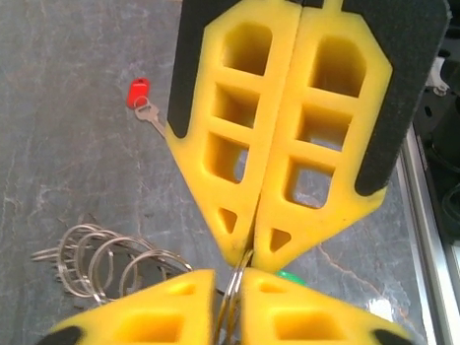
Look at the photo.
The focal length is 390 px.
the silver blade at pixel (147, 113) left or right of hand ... left
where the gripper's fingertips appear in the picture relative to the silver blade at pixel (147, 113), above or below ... below
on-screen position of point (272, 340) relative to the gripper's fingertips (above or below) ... below
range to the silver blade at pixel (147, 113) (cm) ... 42.4
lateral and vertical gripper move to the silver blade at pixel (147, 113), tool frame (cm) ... 8.7 to the left, 8.4 down
